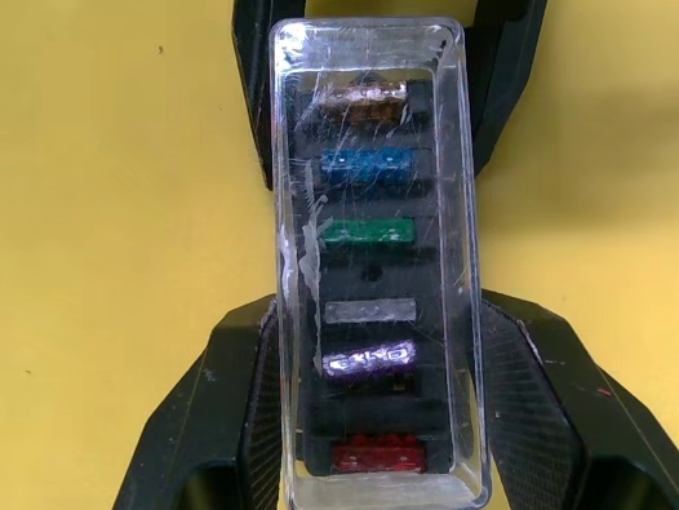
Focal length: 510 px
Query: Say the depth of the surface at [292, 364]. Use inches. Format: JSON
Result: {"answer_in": 3.7}
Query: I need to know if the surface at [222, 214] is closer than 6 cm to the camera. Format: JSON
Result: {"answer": false}
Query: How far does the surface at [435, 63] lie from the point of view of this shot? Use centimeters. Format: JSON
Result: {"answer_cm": 9.9}
